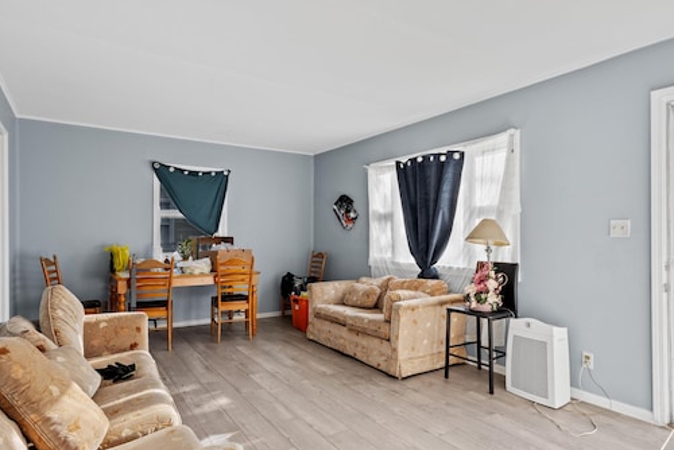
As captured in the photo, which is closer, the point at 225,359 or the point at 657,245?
the point at 657,245

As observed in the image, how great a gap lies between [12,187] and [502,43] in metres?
4.95

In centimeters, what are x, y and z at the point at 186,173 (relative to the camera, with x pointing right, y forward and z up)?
(-200, 560, 68)

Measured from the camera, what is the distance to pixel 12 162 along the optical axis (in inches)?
175

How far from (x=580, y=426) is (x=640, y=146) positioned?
192cm

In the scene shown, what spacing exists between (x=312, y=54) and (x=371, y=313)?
8.25 feet

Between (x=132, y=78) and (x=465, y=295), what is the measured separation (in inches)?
133

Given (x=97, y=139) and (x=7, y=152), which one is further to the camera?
(x=97, y=139)

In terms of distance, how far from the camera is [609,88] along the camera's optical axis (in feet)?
10.1

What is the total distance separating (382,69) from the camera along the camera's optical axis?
3.37 m

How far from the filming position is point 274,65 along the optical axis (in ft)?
10.8

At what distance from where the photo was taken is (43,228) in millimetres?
4799

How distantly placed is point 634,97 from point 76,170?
5548 millimetres

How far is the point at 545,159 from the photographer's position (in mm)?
3477

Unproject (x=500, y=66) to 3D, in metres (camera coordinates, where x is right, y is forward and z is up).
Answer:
(1.25, 3.30, 1.21)

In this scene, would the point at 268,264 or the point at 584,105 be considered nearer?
the point at 584,105

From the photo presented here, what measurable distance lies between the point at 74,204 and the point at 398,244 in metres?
3.89

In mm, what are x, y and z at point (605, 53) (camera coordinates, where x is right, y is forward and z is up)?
(1899, 3053, 1208)

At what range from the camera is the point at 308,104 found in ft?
13.9

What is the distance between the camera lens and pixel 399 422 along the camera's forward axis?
2733 millimetres

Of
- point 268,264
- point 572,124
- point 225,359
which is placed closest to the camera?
point 572,124

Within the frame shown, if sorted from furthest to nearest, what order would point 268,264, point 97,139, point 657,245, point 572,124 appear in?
point 268,264, point 97,139, point 572,124, point 657,245

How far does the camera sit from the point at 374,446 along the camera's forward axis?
2.40 m
